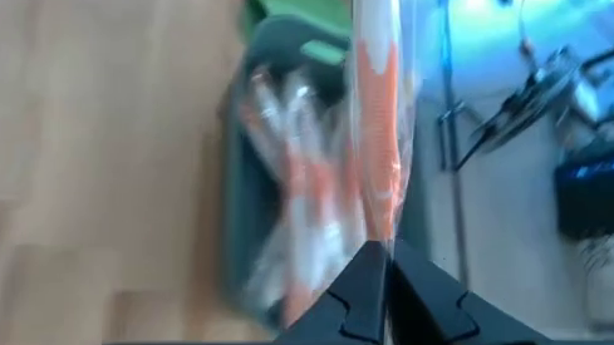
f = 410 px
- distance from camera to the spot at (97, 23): 279 millimetres
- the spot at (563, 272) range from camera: 2333 millimetres
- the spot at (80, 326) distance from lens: 230 millimetres
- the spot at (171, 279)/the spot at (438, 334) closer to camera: the spot at (438, 334)
